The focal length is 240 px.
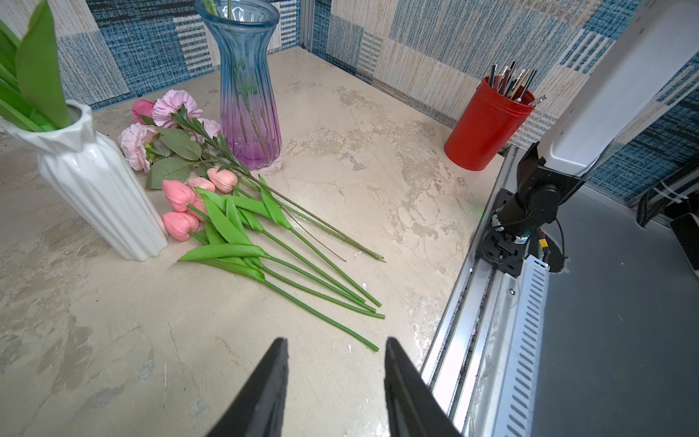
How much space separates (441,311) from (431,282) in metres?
0.04

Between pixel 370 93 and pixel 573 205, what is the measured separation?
1.831 ft

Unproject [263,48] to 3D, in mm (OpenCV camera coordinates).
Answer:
(-102, -208, 333)

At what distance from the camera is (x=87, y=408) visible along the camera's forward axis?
23.4 cm

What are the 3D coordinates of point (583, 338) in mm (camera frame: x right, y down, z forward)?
(364, 175, 362)

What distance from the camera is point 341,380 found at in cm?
28.1

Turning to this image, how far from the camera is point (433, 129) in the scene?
0.65m

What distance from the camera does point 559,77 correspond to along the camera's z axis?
539 mm

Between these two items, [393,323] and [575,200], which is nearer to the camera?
[393,323]

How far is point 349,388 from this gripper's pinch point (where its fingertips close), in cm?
22.8

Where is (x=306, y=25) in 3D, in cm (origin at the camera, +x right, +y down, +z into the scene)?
(-10.8, -59.9, 83.9)

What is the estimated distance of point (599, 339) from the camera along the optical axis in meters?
0.36

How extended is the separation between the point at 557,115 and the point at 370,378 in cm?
68.9

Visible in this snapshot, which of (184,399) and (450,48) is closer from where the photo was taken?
(184,399)

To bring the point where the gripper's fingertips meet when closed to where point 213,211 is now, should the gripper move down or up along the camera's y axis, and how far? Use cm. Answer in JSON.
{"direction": "up", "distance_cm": 5.1}

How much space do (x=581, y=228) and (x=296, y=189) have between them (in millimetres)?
585

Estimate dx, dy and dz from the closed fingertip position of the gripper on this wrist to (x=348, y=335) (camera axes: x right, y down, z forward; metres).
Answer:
(0.013, 0.097, 0.215)

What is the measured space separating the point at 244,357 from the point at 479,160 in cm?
56.5

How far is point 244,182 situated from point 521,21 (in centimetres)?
66.0

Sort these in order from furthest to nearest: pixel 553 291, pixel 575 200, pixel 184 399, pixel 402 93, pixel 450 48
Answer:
pixel 402 93
pixel 450 48
pixel 575 200
pixel 553 291
pixel 184 399

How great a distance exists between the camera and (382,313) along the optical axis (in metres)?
0.34

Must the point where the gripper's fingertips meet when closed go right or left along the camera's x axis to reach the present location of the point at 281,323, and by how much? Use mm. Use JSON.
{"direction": "left", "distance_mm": 71}

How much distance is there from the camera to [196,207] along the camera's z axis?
344 mm

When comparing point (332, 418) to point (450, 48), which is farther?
point (450, 48)

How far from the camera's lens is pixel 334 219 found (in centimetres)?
41.8

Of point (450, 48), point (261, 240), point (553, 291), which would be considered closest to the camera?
point (261, 240)

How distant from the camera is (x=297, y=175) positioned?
466 mm
